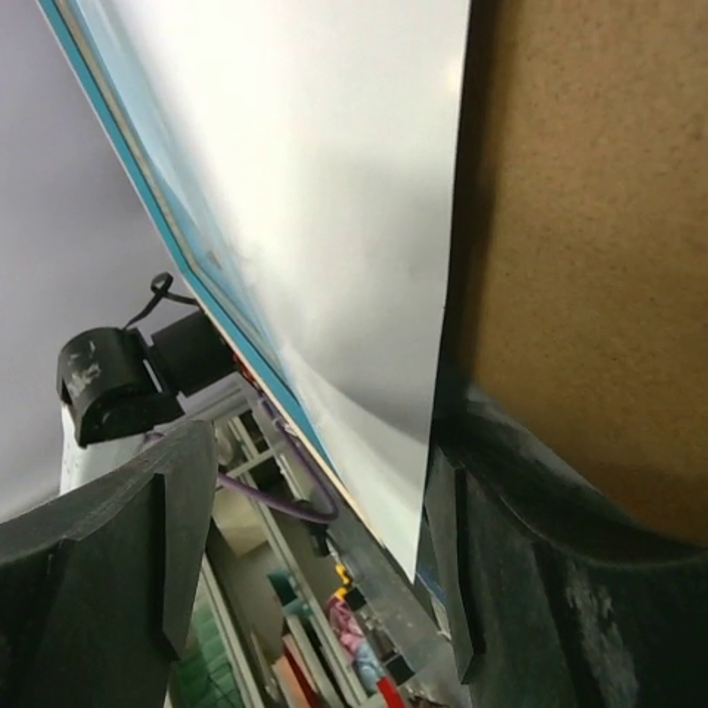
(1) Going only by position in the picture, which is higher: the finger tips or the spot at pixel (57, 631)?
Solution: the finger tips
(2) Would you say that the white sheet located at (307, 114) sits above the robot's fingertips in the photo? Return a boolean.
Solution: true
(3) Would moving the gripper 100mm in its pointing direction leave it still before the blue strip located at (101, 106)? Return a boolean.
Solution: true
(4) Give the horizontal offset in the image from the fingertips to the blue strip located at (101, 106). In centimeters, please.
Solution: 15.8 to the left
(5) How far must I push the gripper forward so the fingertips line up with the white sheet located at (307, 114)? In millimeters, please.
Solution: 26
